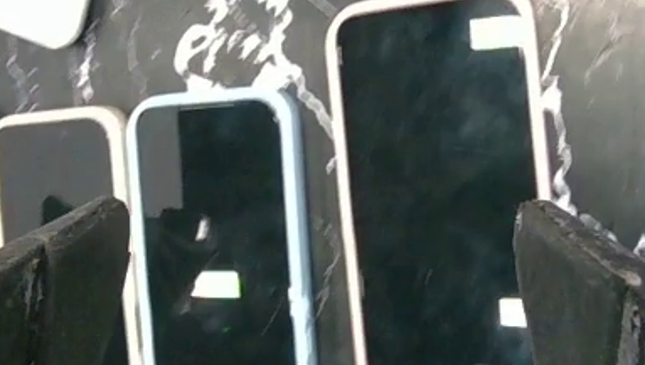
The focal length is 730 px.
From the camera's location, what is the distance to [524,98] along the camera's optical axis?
0.816ft

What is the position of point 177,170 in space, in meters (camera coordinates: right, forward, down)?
(-0.059, 0.305, -0.005)

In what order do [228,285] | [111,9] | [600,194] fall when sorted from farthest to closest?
[111,9]
[228,285]
[600,194]

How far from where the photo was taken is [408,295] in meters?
0.271

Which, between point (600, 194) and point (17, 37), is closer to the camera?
point (600, 194)

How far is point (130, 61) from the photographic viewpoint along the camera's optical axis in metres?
0.323

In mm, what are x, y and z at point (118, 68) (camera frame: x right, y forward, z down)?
(-90, 326, -51)

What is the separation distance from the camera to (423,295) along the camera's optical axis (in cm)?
27.0

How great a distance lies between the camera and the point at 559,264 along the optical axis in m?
0.117

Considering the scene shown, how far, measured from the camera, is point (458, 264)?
0.863 feet

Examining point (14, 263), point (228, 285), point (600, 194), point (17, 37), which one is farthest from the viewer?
point (17, 37)

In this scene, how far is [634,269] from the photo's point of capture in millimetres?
103

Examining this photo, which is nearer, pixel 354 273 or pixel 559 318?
pixel 559 318

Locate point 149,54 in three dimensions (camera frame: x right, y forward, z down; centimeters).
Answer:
(-7.5, 31.9, -5.6)

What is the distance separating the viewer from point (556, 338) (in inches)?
4.71

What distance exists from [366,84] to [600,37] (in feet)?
0.278

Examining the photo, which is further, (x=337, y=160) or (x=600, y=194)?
(x=337, y=160)

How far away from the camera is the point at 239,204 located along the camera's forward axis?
295 millimetres

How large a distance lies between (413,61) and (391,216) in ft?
0.189

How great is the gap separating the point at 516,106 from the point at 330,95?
0.229ft

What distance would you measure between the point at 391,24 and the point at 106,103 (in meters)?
0.140

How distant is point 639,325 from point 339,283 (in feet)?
0.689

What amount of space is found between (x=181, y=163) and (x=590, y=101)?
0.162m
